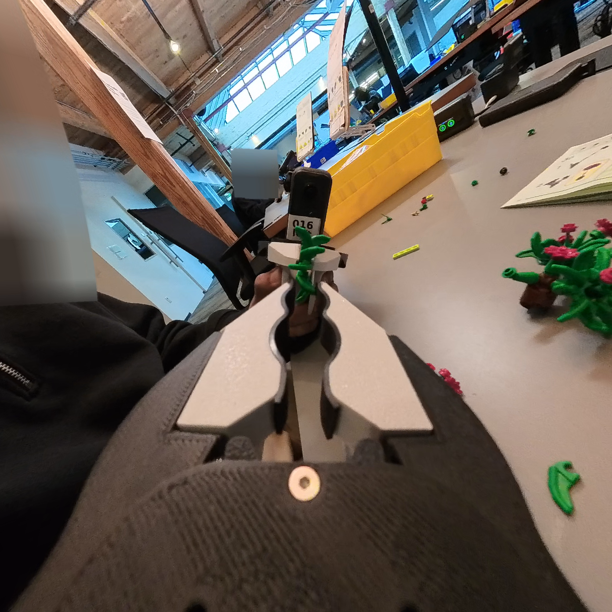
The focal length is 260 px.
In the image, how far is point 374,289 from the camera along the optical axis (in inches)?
11.85

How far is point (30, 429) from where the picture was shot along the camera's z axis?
19.3 centimetres

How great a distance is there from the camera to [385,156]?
48.7cm

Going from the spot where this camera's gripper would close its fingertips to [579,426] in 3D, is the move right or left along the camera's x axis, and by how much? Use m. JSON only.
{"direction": "right", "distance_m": 0.121}

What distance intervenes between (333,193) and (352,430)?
508 mm

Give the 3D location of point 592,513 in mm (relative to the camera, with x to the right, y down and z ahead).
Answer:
(106, 76, 95)

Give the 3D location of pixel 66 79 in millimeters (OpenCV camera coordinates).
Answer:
(-1370, -1292, 1466)

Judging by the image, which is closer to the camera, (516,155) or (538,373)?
(538,373)

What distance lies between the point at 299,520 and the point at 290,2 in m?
7.092

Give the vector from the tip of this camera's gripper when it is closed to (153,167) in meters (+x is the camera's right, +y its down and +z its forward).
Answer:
(-1.007, -0.900, 1.543)

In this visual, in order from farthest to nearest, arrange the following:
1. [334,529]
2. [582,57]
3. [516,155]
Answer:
[582,57], [516,155], [334,529]

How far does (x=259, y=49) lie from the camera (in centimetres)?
486.6

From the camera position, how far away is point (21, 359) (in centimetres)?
22.2

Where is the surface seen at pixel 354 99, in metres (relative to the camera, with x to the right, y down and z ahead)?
(0.746, -3.167, 3.939)

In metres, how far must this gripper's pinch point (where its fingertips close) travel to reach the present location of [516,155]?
0.380

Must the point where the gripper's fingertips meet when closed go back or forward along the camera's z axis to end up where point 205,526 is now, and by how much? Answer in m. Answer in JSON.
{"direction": "back", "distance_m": 0.108}

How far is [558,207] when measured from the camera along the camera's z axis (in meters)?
0.223

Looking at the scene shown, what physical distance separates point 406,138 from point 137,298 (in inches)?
161.94

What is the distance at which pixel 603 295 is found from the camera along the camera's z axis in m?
0.129

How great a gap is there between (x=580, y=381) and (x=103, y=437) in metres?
0.328

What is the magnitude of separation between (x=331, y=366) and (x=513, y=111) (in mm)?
626

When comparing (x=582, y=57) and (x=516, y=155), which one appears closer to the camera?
(x=516, y=155)

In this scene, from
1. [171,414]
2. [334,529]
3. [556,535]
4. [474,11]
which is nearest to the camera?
[334,529]

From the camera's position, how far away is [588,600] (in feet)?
0.271

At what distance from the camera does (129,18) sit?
327.2 centimetres

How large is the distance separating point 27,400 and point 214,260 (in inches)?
42.03

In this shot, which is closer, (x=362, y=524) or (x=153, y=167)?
(x=362, y=524)
